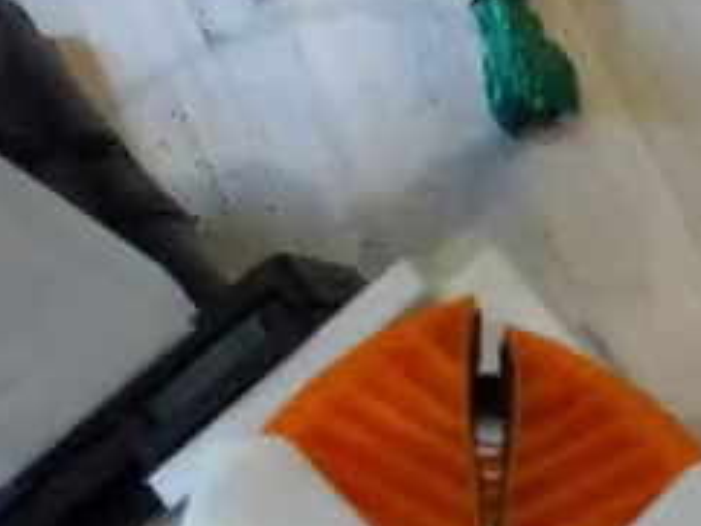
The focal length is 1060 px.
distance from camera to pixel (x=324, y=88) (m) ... 0.432
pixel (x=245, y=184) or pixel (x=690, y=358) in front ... pixel (x=690, y=358)
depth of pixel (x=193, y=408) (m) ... 0.221
